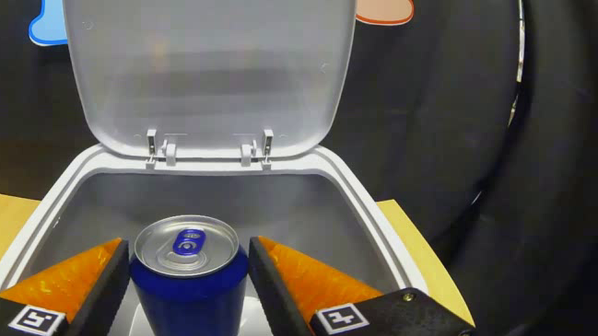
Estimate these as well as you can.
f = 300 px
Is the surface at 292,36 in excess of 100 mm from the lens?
yes
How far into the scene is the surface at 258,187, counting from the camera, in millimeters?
252 mm
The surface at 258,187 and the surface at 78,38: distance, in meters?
0.194 m
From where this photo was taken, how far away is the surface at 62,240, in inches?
5.5 in
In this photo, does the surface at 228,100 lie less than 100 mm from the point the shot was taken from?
no
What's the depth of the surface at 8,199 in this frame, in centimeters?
37.0 cm
